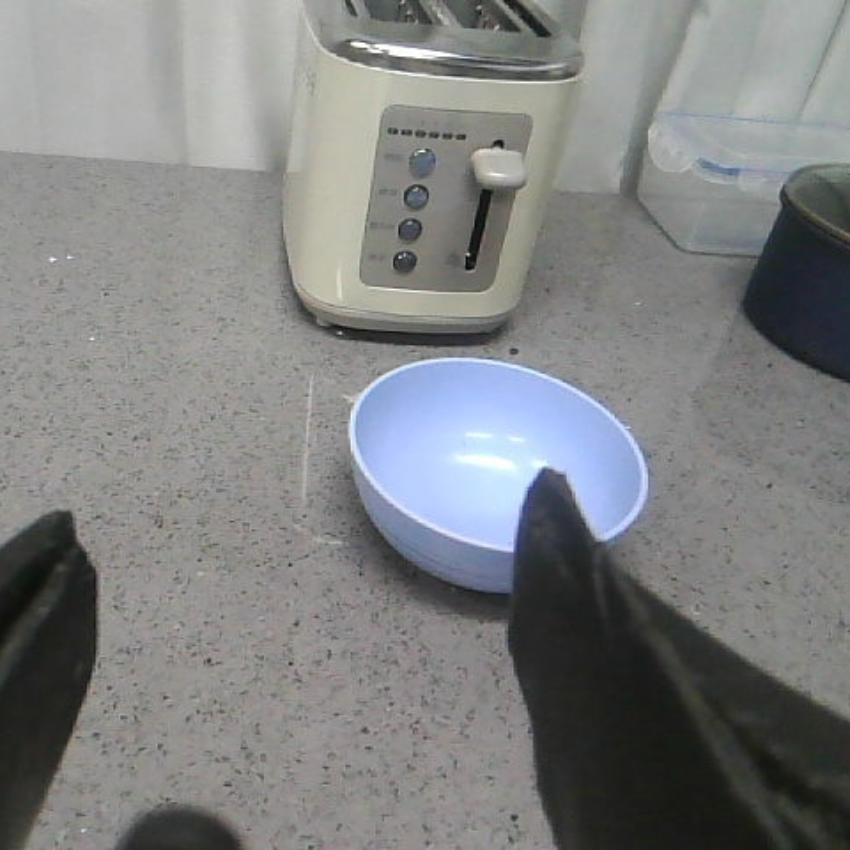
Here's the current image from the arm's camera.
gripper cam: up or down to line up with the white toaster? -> Up.
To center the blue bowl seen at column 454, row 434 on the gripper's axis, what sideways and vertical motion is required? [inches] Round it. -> 3 in to the right; 4 in down.
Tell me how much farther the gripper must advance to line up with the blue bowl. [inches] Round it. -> 13 in.
